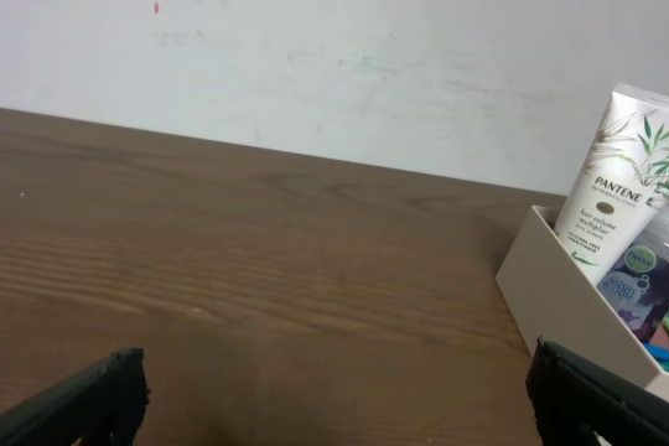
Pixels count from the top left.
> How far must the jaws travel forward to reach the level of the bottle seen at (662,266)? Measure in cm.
Approximately 21.3cm.
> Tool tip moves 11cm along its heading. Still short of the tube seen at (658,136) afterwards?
yes
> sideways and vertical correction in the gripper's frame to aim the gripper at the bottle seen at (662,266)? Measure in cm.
To line the gripper up with the bottle seen at (662,266) in its own frame, it should move 27.8cm to the right and 10.7cm down.
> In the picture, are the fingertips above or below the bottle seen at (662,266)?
The fingertips appear below the bottle seen at (662,266) in the picture.
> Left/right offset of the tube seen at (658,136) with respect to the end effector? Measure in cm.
Roughly 23.3cm to the right for the tube seen at (658,136).
